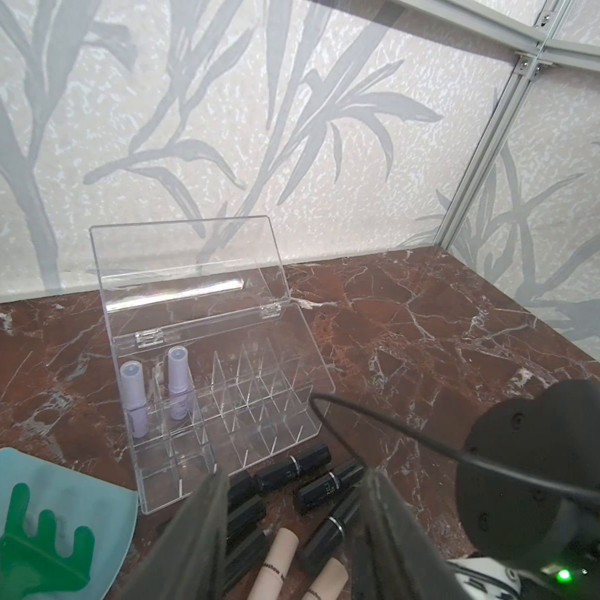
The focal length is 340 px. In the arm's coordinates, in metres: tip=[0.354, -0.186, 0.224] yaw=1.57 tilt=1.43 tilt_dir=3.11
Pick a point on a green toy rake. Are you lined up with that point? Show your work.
Green toy rake: pixel (39, 545)
Spot straight below the gripper: below the image
Gap right in the image ~ -0.139 m
Gap up in the image ~ 0.052 m
Image right, in the arm's axes = (cos(yaw), sin(yaw)) = (cos(1.57), sin(1.57)) = (0.001, 1.000)
Image up, in the arm's axes = (-sin(yaw), cos(yaw)) = (-1.000, 0.001)
Move = gap right * image right + gap up * image up = -0.139 * (0.001, 1.000) + 0.052 * (-1.000, 0.001) = (-0.052, -0.139) m
Target = tip + move = (0.354, -0.186) + (-0.052, -0.139) = (0.302, -0.325) m
Distance to move = sqrt((-0.052)**2 + (-0.139)**2) = 0.148 m
Lined up (within 0.02 m)? 0.148 >= 0.02, so no
